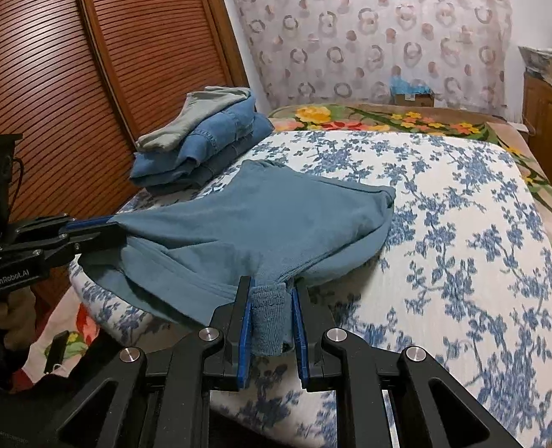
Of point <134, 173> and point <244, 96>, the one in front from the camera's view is point <134, 173>.
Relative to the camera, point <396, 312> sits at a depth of 19.1 centimeters.
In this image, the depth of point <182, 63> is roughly 98.6 centimeters.
